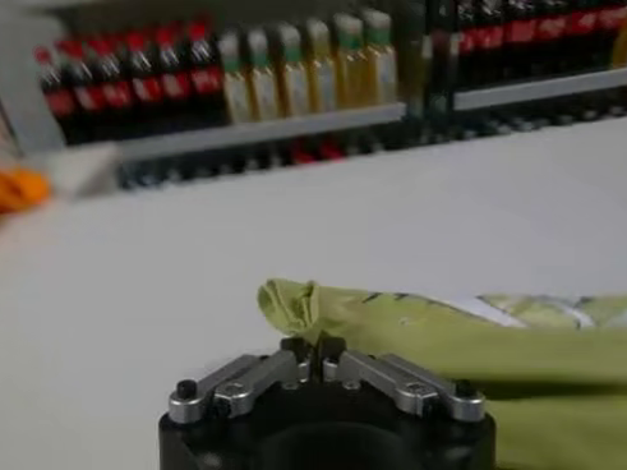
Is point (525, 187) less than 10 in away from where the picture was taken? No.
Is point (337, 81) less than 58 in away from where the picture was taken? Yes.
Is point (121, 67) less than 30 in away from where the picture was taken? No.
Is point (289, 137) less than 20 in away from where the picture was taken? No.
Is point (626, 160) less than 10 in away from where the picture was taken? No.
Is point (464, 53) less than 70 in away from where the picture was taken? Yes.
